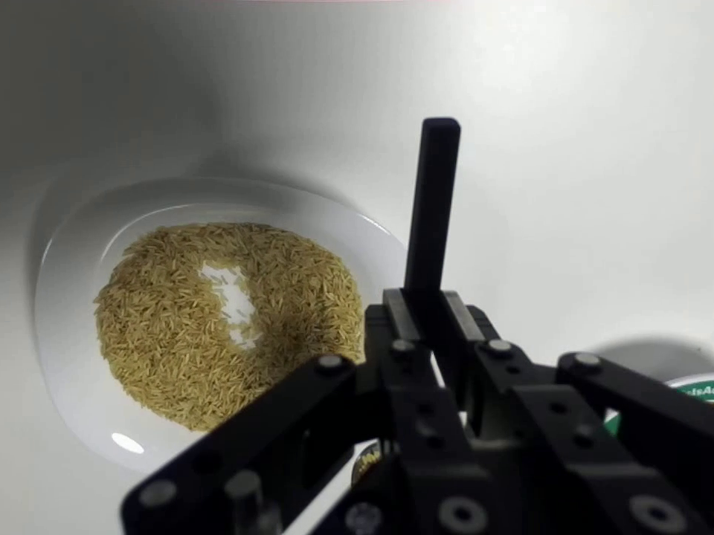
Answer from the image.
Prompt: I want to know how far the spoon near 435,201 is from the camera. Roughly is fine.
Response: About 6 inches from the camera.

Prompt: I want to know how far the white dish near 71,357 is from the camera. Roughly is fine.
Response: About 12 inches from the camera.

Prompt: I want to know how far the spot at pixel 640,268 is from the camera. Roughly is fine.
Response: About 14 inches from the camera.

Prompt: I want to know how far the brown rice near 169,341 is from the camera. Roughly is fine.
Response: About 13 inches from the camera.

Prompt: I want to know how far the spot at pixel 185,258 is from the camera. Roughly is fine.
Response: About 12 inches from the camera.

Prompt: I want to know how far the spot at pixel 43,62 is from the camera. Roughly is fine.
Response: About 10 inches from the camera.

